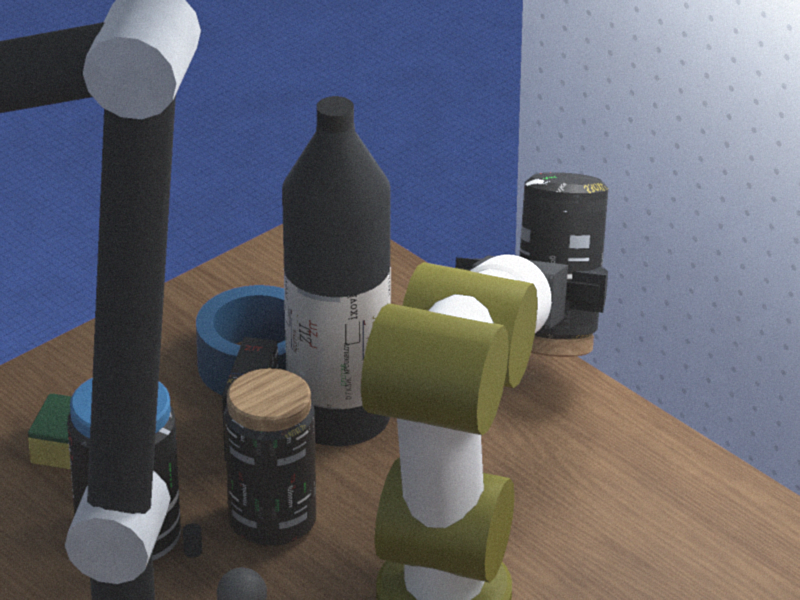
Prompt: What is the true length of the jar at [270, 457], not its size in pixels?
A: 14 centimetres B: 9 centimetres
Response: A

Prompt: Grasp planning: width of the jar at [270, 457]?
A: 7 centimetres B: 20 centimetres C: 12 centimetres
Response: A

